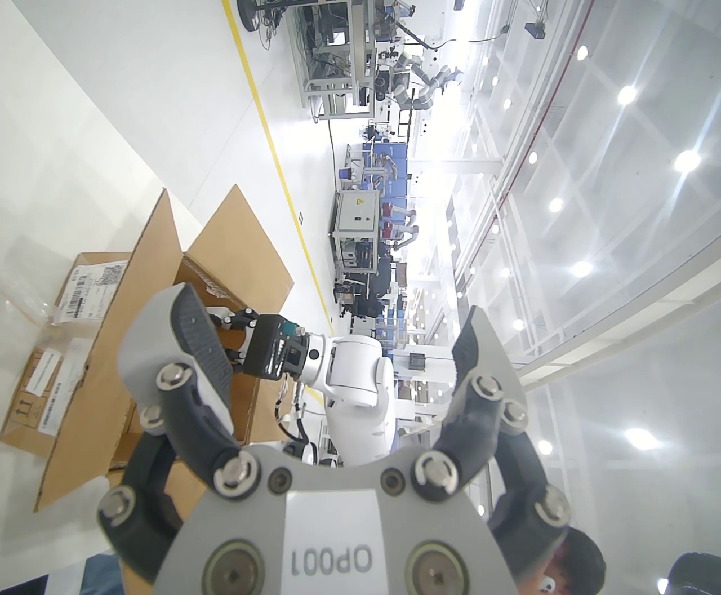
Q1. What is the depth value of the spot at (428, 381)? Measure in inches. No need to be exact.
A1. Roughly 271 in.

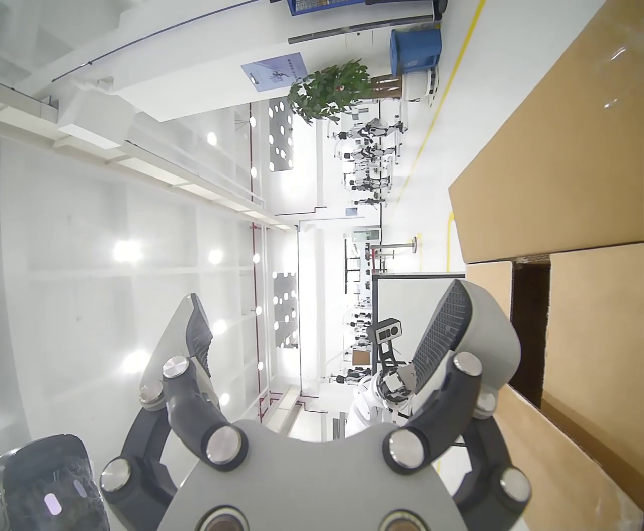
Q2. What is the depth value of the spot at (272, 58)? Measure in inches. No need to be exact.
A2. Roughly 96 in.

